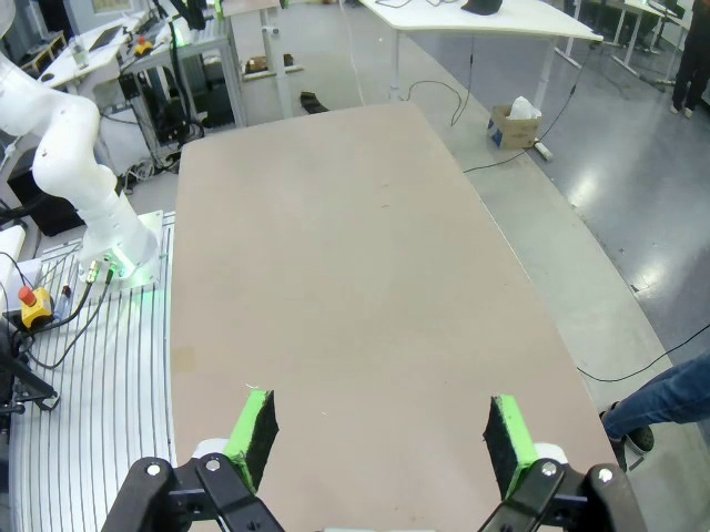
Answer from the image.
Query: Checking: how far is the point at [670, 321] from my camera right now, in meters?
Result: around 1.573 m
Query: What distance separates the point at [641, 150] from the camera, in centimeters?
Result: around 237.0 cm
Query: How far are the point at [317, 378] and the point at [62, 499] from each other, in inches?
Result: around 23.4 in
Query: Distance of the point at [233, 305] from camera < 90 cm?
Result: yes
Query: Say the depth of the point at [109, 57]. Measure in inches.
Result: around 64.6 in
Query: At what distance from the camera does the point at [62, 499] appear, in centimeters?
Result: around 54.6 cm
